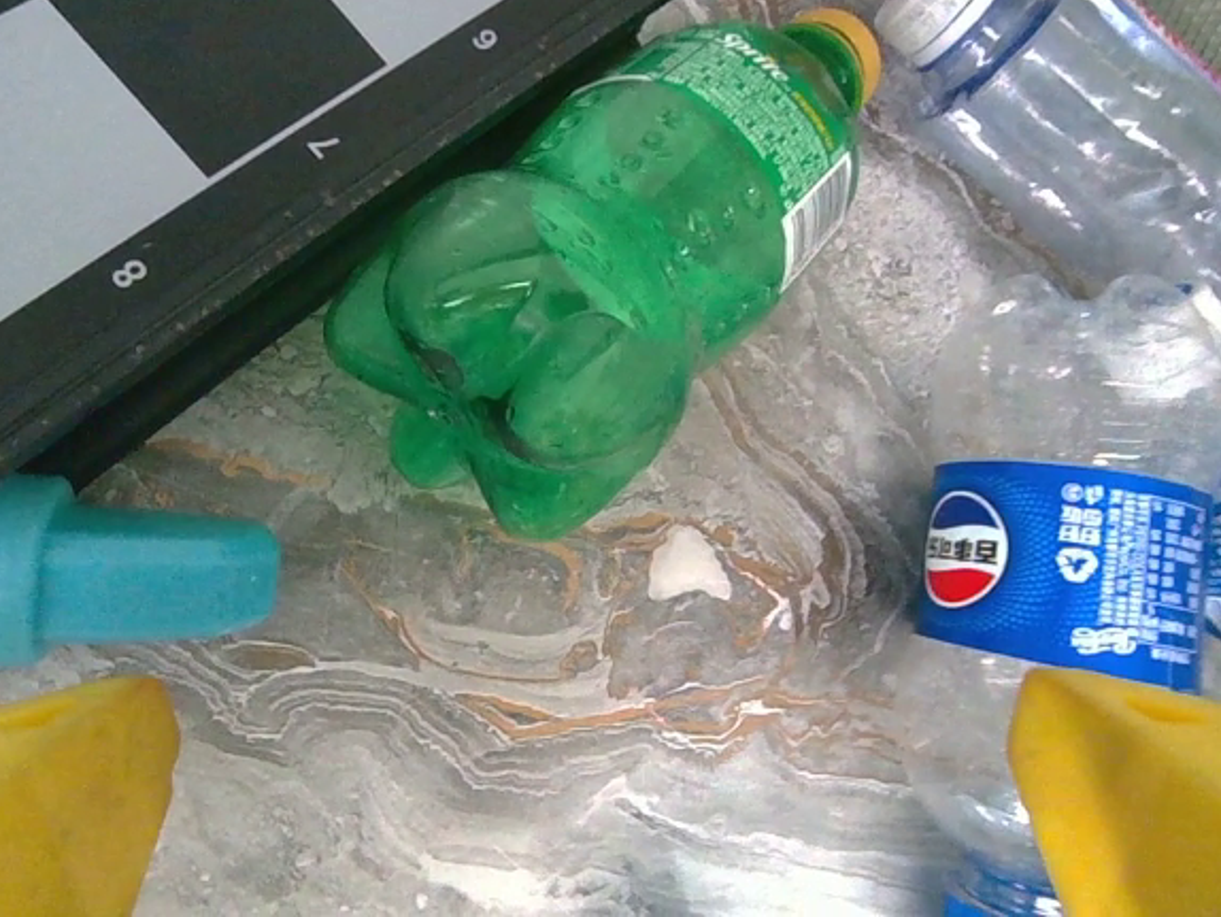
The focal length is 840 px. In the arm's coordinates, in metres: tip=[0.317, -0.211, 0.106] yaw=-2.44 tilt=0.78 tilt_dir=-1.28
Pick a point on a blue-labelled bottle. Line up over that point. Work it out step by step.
Blue-labelled bottle: pixel (1083, 415)
Spot straight below the gripper: (434, 676)
Gap right in the picture ≈ 0.123 m
Gap up in the picture ≈ 0.052 m
Picture right, in the arm's axes = (cos(yaw), sin(yaw)) = (cos(-2.44), sin(-2.44)) = (-0.764, -0.645)
Picture up, in the arm's axes = (-sin(yaw), cos(yaw)) = (0.645, -0.764)
Move = gap right * picture right + gap up * picture up = 0.123 * (-0.764, -0.645) + 0.052 * (0.645, -0.764) = (-0.060, -0.119) m
Goal = tip + move = (0.317, -0.211) + (-0.060, -0.119) = (0.257, -0.330) m
Length of the move = sqrt((-0.060)^2 + (-0.119)^2) = 0.133 m
Already lined up (within 0.02 m)? 0.133 >= 0.02, so no
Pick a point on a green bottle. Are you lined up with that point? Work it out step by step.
Green bottle: pixel (545, 305)
Spot straight below the gripper: (434, 676)
Gap right in the picture ≈ 0.001 m
Gap up in the picture ≈ 0.057 m
Picture right, in the arm's axes = (cos(yaw), sin(yaw)) = (cos(-2.44), sin(-2.44)) = (-0.764, -0.645)
Picture up, in the arm's axes = (-sin(yaw), cos(yaw)) = (0.645, -0.764)
Move = gap right * picture right + gap up * picture up = 0.001 * (-0.764, -0.645) + 0.057 * (0.645, -0.764) = (0.036, -0.044) m
Goal = tip + move = (0.317, -0.211) + (0.036, -0.044) = (0.353, -0.255) m
Length of the move = sqrt(0.036^2 + (-0.044)^2) = 0.057 m
Lined up (within 0.02 m)? 0.057 >= 0.02, so no
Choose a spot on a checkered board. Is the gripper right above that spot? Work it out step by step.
Checkered board: pixel (128, 75)
Spot straight below the gripper: (434, 676)
Gap right in the picture ≈ -0.064 m
Gap up in the picture ≈ 0.098 m
Picture right, in the arm's axes = (cos(yaw), sin(yaw)) = (cos(-2.44), sin(-2.44)) = (-0.764, -0.645)
Picture up, in the arm's axes = (-sin(yaw), cos(yaw)) = (0.645, -0.764)
Move = gap right * picture right + gap up * picture up = -0.064 * (-0.764, -0.645) + 0.098 * (0.645, -0.764) = (0.112, -0.034) m
Goal = tip + move = (0.317, -0.211) + (0.112, -0.034) = (0.429, -0.245) m
Length of the move = sqrt(0.112^2 + (-0.034)^2) = 0.117 m
Lined up (within 0.02 m)? 0.117 >= 0.02, so no
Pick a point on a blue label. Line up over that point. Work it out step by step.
Blue label: pixel (1060, 564)
Spot straight below the gripper: (434, 676)
Gap right in the picture ≈ 0.117 m
Gap up in the picture ≈ 0.021 m
Picture right, in the arm's axes = (cos(yaw), sin(yaw)) = (cos(-2.44), sin(-2.44)) = (-0.764, -0.645)
Picture up, in the arm's axes = (-sin(yaw), cos(yaw)) = (0.645, -0.764)
Move = gap right * picture right + gap up * picture up = 0.117 * (-0.764, -0.645) + 0.021 * (0.645, -0.764) = (-0.076, -0.092) m
Goal = tip + move = (0.317, -0.211) + (-0.076, -0.092) = (0.241, -0.303) m
Length of the move = sqrt((-0.076)^2 + (-0.092)^2) = 0.119 m
Already lined up (within 0.02 m)? 0.119 >= 0.02, so no
